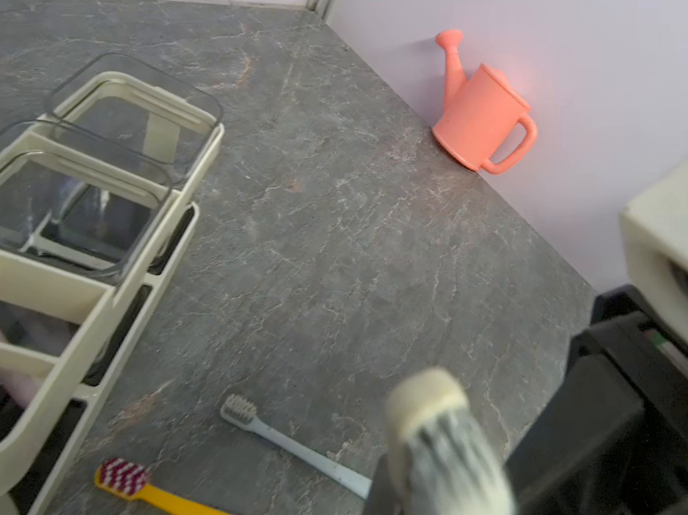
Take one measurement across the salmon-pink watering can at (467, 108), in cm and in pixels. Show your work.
Actual span ≈ 12.5 cm
Edges: (436, 139), (502, 74)
Span in the image = √((502 - 436)² + (139 - 74)²) = 93 px
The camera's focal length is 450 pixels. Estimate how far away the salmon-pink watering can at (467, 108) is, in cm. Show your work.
Distance from the camera = focal length · actual span / span in the image = 450 · 12.5 / 93 = 60.5 cm
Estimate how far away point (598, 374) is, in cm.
11.7
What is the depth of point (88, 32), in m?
0.446
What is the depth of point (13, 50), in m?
0.386
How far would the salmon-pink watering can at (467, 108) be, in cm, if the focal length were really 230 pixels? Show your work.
Distance from the camera = focal length · actual span / span in the image = 230 · 12.5 / 93 = 30.9 cm
